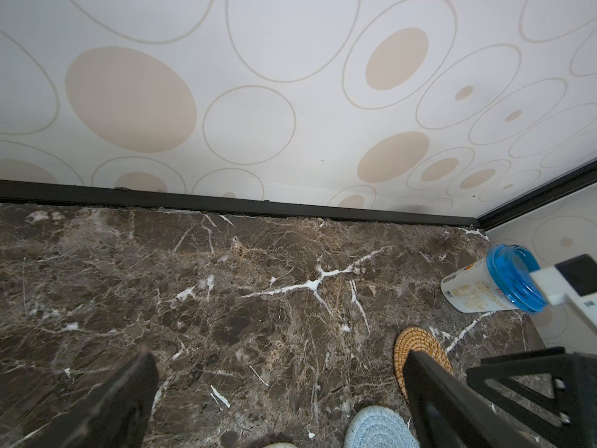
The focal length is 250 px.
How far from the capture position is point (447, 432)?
82 millimetres

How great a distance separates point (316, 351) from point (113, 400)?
266mm

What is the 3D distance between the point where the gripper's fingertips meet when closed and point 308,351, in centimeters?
22.3

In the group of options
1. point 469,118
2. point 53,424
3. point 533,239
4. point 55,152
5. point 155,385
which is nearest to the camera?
point 155,385

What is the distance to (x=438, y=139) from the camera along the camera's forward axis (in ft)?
1.216

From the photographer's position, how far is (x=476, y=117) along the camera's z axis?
347mm

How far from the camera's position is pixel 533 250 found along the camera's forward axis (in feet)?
1.990

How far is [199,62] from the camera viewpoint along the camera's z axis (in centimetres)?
20.7

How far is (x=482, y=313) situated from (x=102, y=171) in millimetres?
629

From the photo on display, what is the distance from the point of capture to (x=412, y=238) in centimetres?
48.3

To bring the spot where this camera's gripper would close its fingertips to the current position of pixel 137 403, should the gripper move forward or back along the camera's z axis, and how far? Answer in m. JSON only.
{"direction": "back", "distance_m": 0.017}

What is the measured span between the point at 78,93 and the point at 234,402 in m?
0.299

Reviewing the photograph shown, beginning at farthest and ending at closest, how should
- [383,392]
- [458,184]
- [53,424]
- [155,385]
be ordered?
[458,184], [383,392], [53,424], [155,385]

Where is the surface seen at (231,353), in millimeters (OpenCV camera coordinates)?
(-72, 127, 258)

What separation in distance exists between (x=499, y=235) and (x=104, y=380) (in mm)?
812

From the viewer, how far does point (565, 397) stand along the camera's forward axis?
0.664 feet

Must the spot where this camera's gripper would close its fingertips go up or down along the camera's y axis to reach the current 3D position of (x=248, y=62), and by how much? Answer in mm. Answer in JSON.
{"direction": "up", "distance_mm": 183}

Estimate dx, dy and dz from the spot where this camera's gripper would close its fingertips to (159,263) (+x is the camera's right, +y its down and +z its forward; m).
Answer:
(-0.144, -0.011, 0.167)

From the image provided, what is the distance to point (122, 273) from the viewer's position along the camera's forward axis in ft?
0.793

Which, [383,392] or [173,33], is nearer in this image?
[173,33]

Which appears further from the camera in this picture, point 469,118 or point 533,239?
point 533,239

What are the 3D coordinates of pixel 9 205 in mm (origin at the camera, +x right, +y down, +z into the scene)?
(-278, -17, 220)

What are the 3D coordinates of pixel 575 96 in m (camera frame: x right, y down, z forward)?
(0.355, -0.154, 0.349)

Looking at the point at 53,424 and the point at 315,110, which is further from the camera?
the point at 315,110

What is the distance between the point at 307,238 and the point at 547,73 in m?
0.331

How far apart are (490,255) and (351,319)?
23.1 centimetres

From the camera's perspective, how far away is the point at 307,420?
0.871 feet
